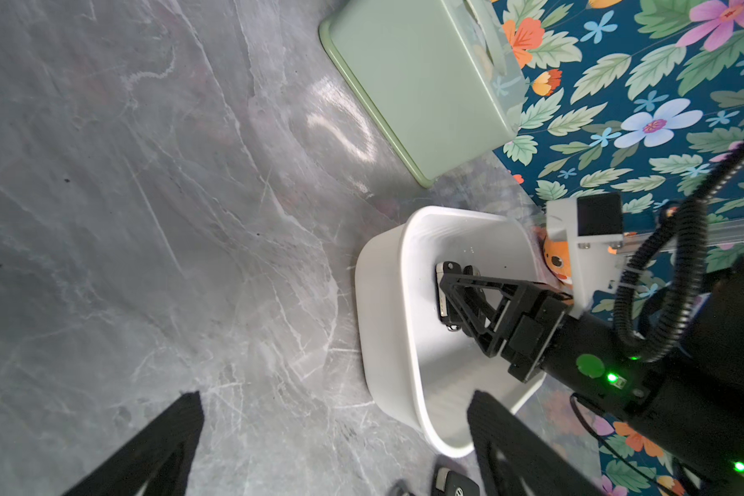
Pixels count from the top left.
Query: In the wrist camera image, does the gripper need to move up or down to point straight at the sage-green tissue box near (421, 84)?
Result: Up.
Query: How far is the sage-green tissue box near (421, 84) laterally from where the fingertips are?
Result: Right 0.071 meters.
Query: Approach-axis distance from fingertips to the sage-green tissue box near (421, 84), please.
Result: Around 0.221 meters.
